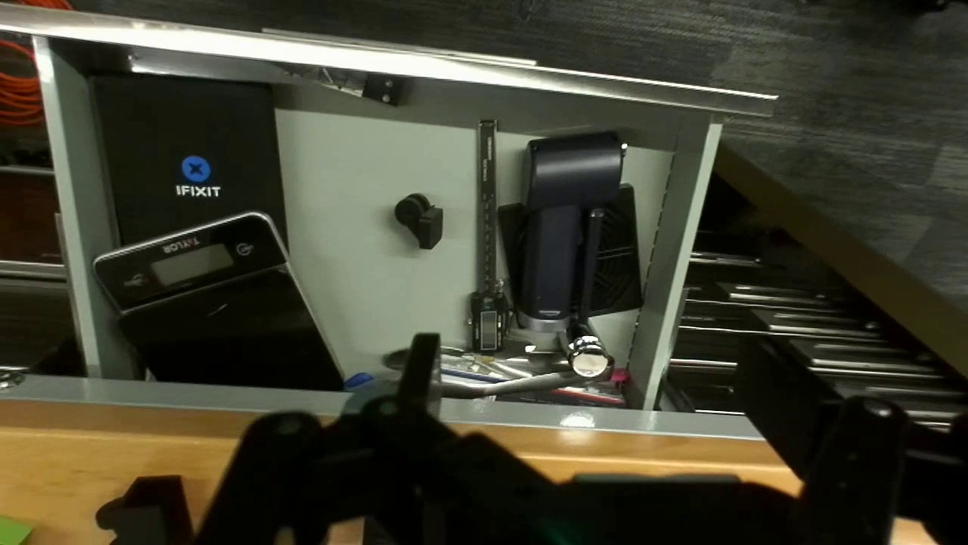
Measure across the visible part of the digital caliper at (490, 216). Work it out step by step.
True size: about 22.1 cm
Edge pixels: (490, 119), (490, 353)
Size in the image = 353 - 119 = 234 px
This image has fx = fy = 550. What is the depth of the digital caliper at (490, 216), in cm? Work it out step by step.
Distance = focal length * true size / size in the image = 550 * 22.1 / 234 = 51.9 cm
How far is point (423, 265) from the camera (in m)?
0.530
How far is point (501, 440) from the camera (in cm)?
44.5
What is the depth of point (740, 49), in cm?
123.9
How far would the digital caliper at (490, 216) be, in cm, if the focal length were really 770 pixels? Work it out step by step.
Distance = focal length * true size / size in the image = 770 * 22.1 / 234 = 72.7 cm
